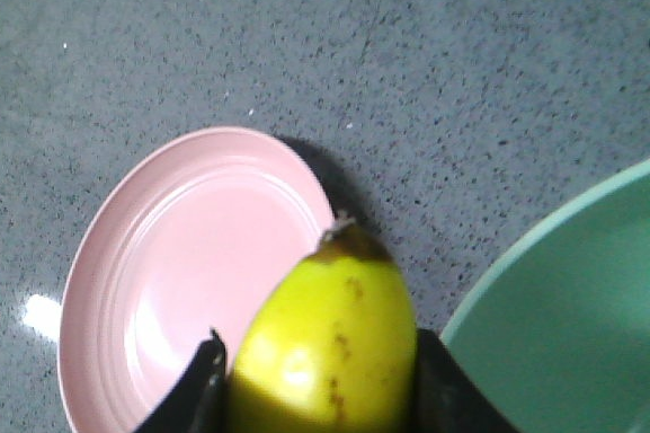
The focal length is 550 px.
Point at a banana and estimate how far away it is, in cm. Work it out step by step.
Pixel: (320, 378)
Opposite edges: (236, 359), (411, 373)
Size in the image = √((411 - 236)² + (373 - 359)²) = 176 px
True size ≈ 3.0 cm
Distance from the camera = focal length × true size / size in the image = 550 × 3.0 / 176 = 9.4 cm
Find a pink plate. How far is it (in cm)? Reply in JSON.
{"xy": [190, 242], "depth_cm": 34.1}
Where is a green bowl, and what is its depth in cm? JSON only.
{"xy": [549, 333], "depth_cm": 17.4}
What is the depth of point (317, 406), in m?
0.085
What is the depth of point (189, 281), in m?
0.332
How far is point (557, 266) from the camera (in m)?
0.160
